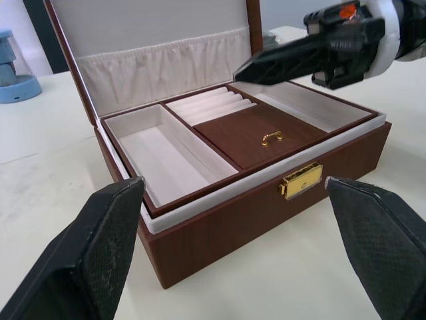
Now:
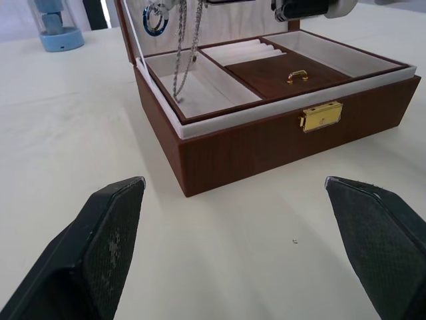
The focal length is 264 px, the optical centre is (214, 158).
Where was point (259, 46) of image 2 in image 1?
[227, 95]
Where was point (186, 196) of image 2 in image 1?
[165, 288]
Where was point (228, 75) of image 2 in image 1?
[198, 139]
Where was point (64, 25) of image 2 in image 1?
[17, 74]
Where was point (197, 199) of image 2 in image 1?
[177, 288]
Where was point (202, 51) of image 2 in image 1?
[167, 106]
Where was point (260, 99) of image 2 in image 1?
[236, 171]
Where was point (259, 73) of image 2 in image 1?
[230, 133]
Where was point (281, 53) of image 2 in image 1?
[251, 103]
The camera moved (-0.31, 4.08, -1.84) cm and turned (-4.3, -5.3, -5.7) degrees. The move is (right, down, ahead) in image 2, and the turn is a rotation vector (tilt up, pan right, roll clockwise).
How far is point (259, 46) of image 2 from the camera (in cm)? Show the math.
Same point in image 1: (227, 95)
Lens distortion: small
Without the rotation = (227, 95) rotated by (4.3, 5.3, 5.7) degrees = (260, 76)
Disparity in y = 76 − 46 = 30 px
Pixels from centre = 76 − 158 = -82 px
Depth = (focal length × move down − pixels from centre × move ahead) ÷ disparity = (264 × 4.08 − (-82) × (-1.84)) ÷ 30 = (1077.12 − 150.88) ÷ 30 = 926.24 ÷ 30 = 30.9 cm
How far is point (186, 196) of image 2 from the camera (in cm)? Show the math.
Same point in image 1: (165, 288)
Lens distortion: small
Without the rotation = (165, 288) rotated by (4.3, 5.3, 5.7) degrees = (180, 259)
Disparity in y = 259 − 196 = 63 px
Pixels from centre = 259 − 158 = 101 px
Depth = (focal length × move down − pixels from centre × move ahead) ÷ disparity = (264 × 4.08 − 101 × (-1.84)) ÷ 63 = (1077.12 − (-185.84)) ÷ 63 = 1262.96 ÷ 63 = 20.0 cm
